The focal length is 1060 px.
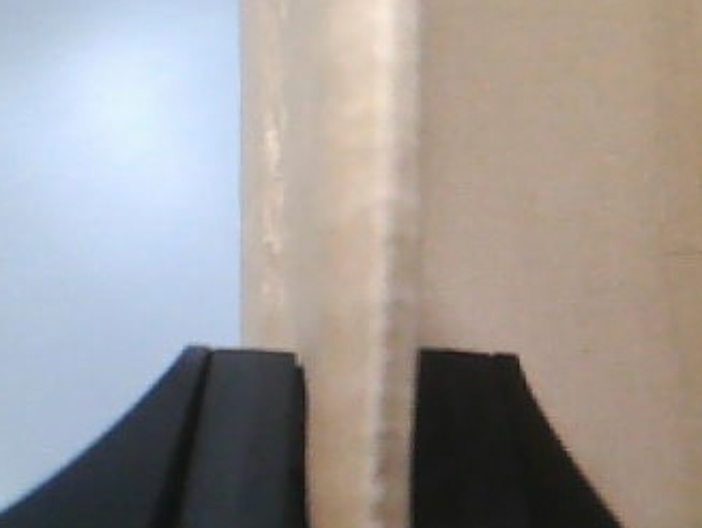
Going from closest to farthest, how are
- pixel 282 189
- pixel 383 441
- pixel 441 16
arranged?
pixel 383 441
pixel 282 189
pixel 441 16

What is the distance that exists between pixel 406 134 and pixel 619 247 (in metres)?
0.260

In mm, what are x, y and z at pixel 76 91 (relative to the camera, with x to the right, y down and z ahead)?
(-432, -272, 1647)

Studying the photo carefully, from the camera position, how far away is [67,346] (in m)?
1.455

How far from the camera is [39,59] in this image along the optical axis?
5.455 feet

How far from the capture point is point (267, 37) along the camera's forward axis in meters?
0.172

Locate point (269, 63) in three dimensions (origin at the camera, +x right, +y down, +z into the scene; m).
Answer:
(-0.013, -0.033, 0.172)

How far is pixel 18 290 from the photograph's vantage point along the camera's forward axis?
4.764ft

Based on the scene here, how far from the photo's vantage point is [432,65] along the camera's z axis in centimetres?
33.0

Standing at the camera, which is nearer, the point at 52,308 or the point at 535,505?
the point at 535,505

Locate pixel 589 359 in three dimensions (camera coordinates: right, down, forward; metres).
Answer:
(0.073, 0.029, 0.332)

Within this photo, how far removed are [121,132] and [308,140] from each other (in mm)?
1577

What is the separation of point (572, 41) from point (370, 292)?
0.886 ft

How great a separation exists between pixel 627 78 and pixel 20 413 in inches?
48.01

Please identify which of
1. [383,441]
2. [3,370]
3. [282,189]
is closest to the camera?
[383,441]

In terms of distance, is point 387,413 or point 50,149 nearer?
point 387,413

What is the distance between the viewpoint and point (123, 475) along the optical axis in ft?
0.287

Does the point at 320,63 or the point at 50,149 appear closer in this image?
the point at 320,63

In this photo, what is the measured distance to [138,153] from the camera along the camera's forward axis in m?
1.621

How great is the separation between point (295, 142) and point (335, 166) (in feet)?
0.050

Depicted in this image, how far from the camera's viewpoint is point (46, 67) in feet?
5.439

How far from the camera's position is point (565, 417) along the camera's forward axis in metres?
0.329
